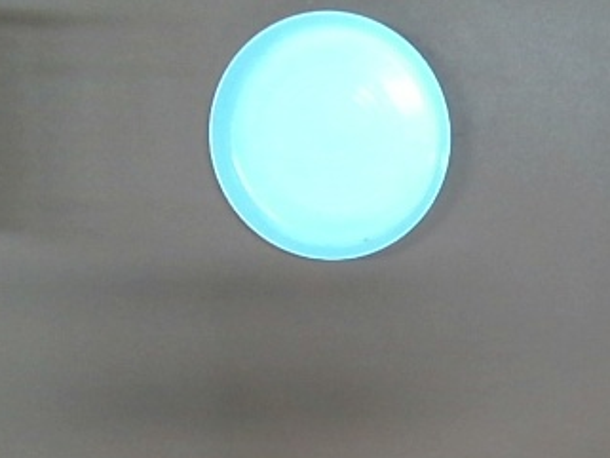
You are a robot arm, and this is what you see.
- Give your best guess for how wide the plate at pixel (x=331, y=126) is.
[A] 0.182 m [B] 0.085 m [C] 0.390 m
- [A] 0.182 m
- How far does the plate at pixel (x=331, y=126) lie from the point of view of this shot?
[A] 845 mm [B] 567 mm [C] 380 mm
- [B] 567 mm
